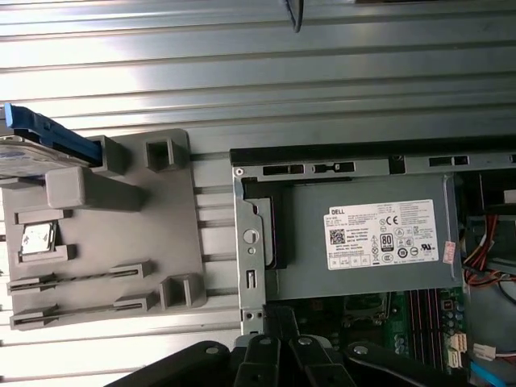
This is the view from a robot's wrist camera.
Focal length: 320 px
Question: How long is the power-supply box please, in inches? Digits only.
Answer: 4.7

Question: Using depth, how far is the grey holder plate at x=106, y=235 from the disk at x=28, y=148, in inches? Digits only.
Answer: 5.5

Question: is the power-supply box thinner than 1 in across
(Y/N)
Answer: N

